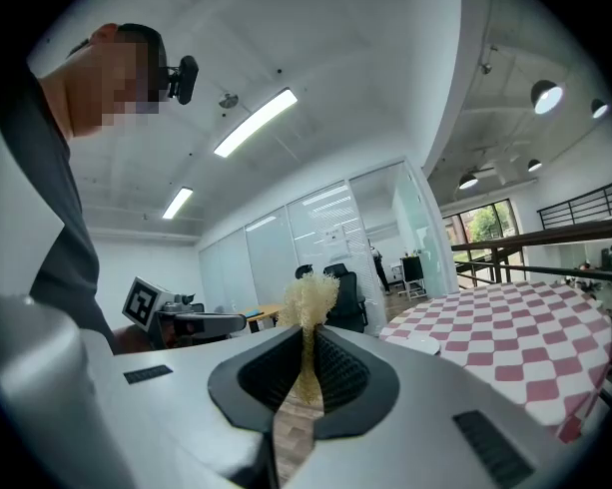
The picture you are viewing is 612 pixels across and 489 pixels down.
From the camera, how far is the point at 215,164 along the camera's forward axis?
239.5cm

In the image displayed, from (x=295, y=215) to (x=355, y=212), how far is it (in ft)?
3.12

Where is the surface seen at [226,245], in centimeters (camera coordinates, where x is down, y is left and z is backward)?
(2.7, 175.9, -309.8)

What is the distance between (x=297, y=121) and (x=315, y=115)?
30.7 cm

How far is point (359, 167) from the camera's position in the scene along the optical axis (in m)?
1.98

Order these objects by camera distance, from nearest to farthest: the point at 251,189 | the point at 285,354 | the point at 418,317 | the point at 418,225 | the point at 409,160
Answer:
the point at 285,354 < the point at 418,317 < the point at 409,160 < the point at 418,225 < the point at 251,189

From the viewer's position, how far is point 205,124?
164.1 centimetres

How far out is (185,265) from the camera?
3.41 metres

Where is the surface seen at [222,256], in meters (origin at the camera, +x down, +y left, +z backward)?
(0.274, 1.896, -3.149)

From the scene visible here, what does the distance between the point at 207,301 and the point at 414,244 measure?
16.527 ft

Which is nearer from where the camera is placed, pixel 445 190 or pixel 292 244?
pixel 292 244

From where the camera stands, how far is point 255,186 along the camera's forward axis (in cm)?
280.5

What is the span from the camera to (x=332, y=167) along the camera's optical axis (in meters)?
2.15

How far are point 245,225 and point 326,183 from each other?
174.2 cm

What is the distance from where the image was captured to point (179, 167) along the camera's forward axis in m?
2.17

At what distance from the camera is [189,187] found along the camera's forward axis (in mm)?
2684

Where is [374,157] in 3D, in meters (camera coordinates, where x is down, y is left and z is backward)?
(-1.272, -0.987, -1.887)

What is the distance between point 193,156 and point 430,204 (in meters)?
3.75

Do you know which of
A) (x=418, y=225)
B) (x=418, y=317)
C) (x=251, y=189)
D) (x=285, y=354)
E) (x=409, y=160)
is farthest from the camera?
(x=251, y=189)

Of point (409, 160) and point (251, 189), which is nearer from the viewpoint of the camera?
point (409, 160)

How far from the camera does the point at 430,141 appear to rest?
3.951 ft

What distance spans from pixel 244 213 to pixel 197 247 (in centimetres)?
209.7

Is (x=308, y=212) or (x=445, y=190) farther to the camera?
(x=445, y=190)
